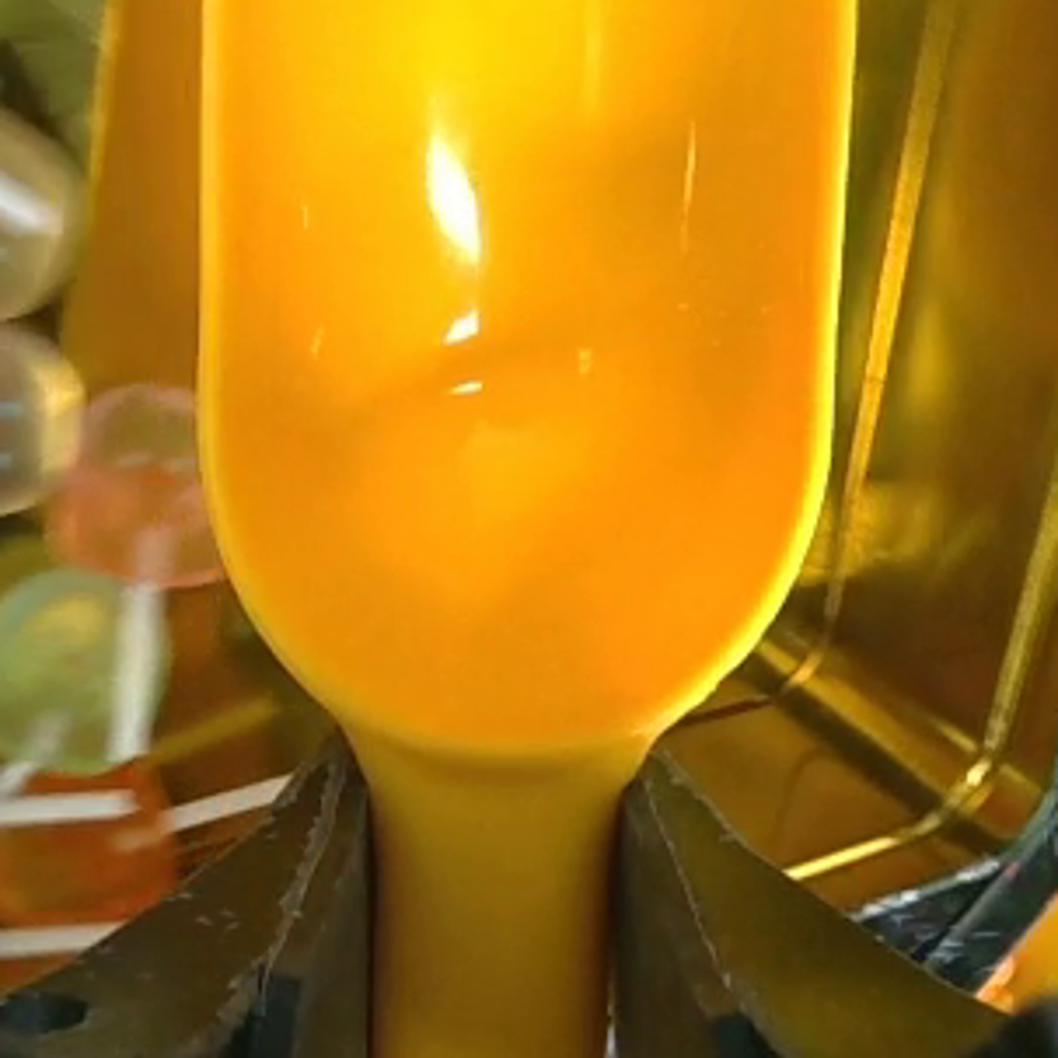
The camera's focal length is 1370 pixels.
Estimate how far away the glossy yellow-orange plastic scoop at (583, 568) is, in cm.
11.6
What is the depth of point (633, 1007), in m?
0.117
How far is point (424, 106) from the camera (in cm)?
11.5
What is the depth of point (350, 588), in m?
0.116
